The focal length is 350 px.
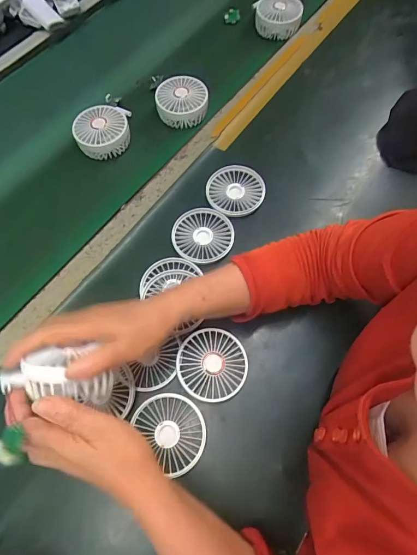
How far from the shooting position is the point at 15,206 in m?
0.621

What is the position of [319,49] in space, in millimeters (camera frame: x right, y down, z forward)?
(221, -453, 696)

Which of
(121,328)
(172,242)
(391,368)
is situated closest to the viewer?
(391,368)

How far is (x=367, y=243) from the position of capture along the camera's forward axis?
0.353 metres

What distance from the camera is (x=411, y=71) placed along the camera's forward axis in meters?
0.678

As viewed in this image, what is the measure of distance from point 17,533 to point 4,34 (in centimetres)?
84.1

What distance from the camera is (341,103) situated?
627mm

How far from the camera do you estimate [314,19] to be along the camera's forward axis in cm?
72.6

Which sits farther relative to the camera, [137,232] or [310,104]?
[310,104]

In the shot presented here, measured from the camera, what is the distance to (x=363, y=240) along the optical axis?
360 millimetres

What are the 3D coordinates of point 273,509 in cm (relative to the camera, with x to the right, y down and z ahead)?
(7.1, 25.5, 38.6)

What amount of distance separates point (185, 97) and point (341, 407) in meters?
0.514

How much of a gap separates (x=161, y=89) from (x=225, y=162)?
0.543 ft

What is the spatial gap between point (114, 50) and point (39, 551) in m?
1.073

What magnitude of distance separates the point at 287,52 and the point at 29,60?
0.495 metres

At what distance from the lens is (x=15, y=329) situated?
0.458 m

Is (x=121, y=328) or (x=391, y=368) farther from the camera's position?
(x=121, y=328)

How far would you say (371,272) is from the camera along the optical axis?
0.346 m

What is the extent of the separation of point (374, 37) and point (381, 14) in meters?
0.069

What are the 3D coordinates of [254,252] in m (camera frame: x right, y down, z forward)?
(0.055, -0.030, 0.416)

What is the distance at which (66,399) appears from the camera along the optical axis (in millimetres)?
288

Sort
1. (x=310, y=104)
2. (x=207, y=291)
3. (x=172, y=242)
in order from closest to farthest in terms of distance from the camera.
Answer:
(x=207, y=291)
(x=172, y=242)
(x=310, y=104)
